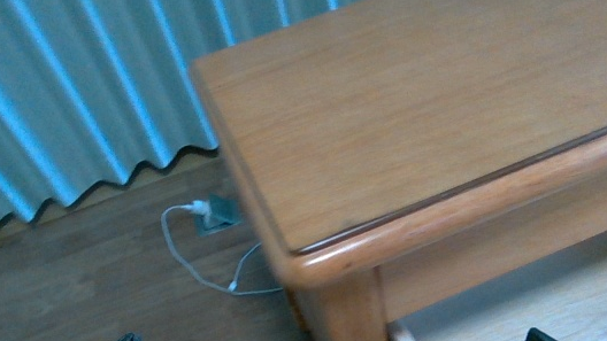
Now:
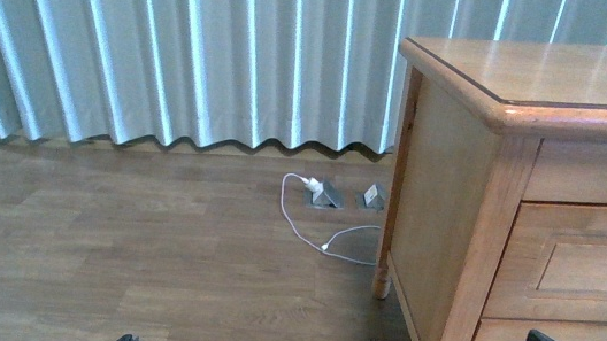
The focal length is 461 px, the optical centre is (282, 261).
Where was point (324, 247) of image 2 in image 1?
[233, 286]
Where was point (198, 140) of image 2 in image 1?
[62, 200]
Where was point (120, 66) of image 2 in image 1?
out of view
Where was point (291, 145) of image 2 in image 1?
[163, 163]
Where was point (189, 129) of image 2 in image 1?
[47, 190]
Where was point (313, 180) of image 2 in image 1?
[196, 202]
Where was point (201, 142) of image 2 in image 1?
[67, 201]
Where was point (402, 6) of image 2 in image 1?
out of view
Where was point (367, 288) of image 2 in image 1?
[290, 324]
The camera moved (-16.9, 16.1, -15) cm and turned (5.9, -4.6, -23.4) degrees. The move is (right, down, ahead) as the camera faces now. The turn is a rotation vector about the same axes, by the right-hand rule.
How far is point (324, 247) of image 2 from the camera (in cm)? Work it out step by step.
Same point in image 1: (233, 286)
Lens distortion: small
With the camera's turn undone = (233, 286) rotated by (-5.9, 4.6, 23.4) degrees = (253, 318)
Parallax in x = 253 − 324 = -71 px
Pixels from centre = 253 − 282 = -29 px
Depth = (focal length × move right − pixels from centre × move ahead) ÷ parallax = (461 × (-16.9) − (-29) × (-15)) ÷ (-71) = (-7790.9 − 435) ÷ (-71) = -8225.9 ÷ (-71) = 115.9 cm
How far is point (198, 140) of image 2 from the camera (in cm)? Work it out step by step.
Same point in image 1: (62, 200)
Lens distortion: small
With the camera's turn undone = (62, 200) rotated by (-5.9, 4.6, 23.4) degrees = (139, 177)
Parallax in x = 139 − 198 = -59 px
Pixels from centre = 139 − 282 = -143 px
Depth = (focal length × move right − pixels from centre × move ahead) ÷ parallax = (461 × (-16.9) − (-143) × (-15)) ÷ (-59) = (-7790.9 − 2145) ÷ (-59) = -9935.9 ÷ (-59) = 168.4 cm
